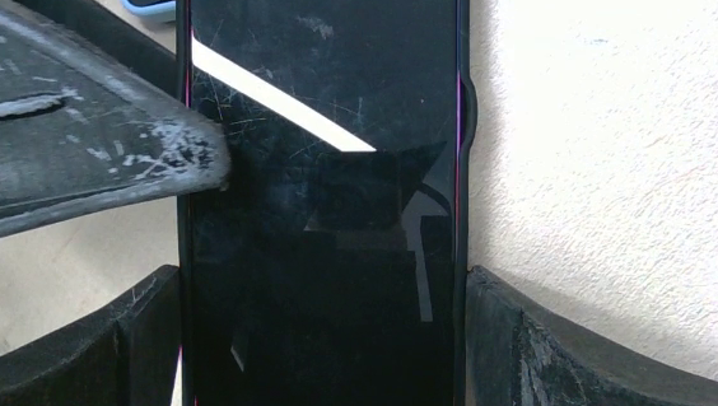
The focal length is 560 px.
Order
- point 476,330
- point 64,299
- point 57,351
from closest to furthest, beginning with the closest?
point 57,351, point 476,330, point 64,299

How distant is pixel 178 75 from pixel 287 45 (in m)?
0.03

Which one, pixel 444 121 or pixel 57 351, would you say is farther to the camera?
pixel 444 121

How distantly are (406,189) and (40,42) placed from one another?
0.09 metres

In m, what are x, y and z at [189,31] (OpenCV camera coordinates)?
(-0.045, -0.045, 0.144)

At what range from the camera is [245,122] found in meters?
0.14

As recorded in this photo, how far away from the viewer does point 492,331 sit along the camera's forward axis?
12.0 cm

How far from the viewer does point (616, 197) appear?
0.14 meters

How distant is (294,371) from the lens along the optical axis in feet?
0.47

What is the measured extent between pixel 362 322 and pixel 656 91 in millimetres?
89

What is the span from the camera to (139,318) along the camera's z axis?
10.6 cm

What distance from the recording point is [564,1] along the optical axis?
14.0 centimetres

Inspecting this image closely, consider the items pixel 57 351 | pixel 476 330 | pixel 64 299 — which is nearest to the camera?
pixel 57 351

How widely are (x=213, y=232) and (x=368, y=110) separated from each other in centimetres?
5.1

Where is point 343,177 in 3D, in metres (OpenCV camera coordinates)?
(-0.004, -0.006, 0.142)

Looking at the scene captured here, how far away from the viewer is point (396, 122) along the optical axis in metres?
0.14

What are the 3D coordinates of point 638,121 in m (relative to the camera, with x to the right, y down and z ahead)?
(0.065, -0.019, 0.133)

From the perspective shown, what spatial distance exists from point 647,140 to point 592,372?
7.4 centimetres

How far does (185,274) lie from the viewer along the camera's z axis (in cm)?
14.3

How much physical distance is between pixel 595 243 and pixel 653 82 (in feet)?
0.13

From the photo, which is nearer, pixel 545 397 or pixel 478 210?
pixel 545 397

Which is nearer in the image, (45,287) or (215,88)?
(215,88)

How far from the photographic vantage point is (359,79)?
0.14 m
